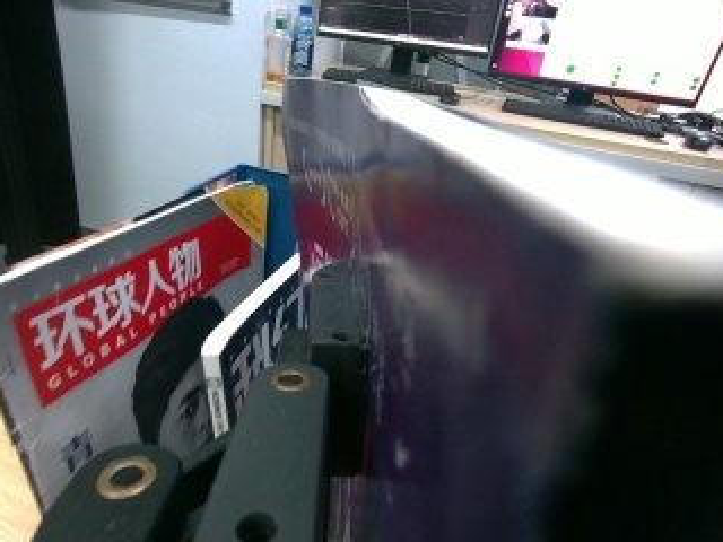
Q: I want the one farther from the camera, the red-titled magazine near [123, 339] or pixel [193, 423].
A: pixel [193, 423]
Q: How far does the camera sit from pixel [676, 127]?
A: approximately 1.46 m
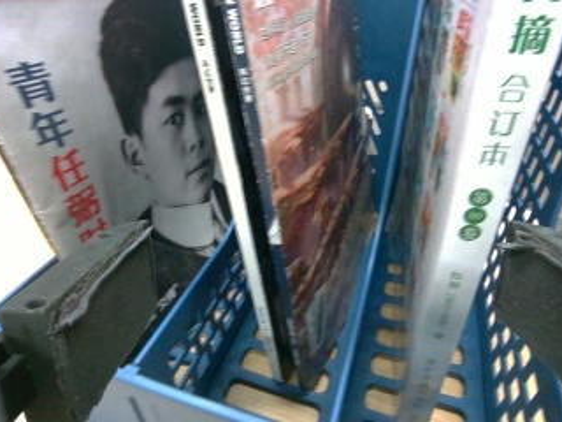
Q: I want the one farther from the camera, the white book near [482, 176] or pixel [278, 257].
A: pixel [278, 257]
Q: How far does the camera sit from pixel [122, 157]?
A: approximately 0.21 m
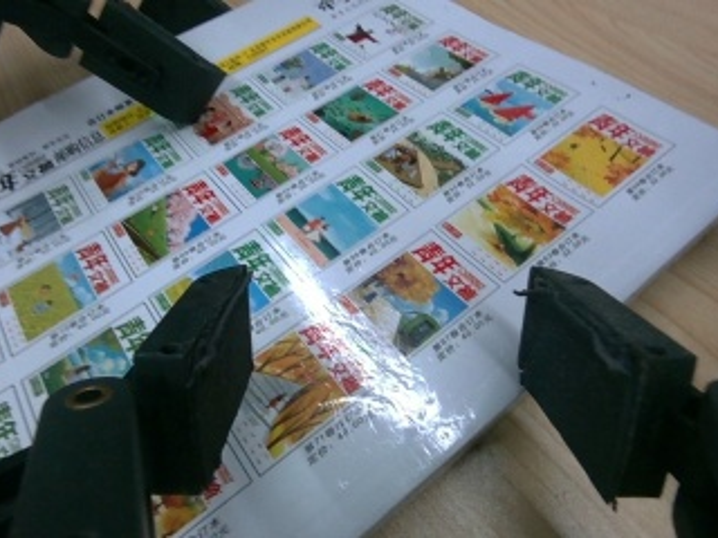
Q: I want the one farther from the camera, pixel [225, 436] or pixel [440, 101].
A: pixel [440, 101]
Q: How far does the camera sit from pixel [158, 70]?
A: approximately 0.15 m
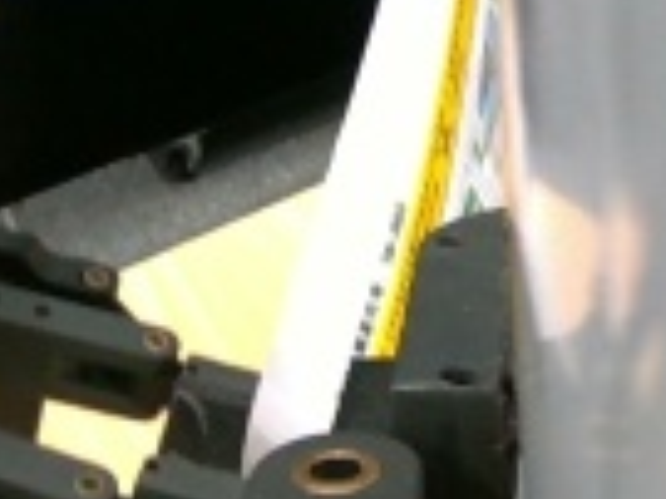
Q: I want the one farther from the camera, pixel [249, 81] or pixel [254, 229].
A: pixel [249, 81]
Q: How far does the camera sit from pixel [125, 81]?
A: approximately 1.39 m
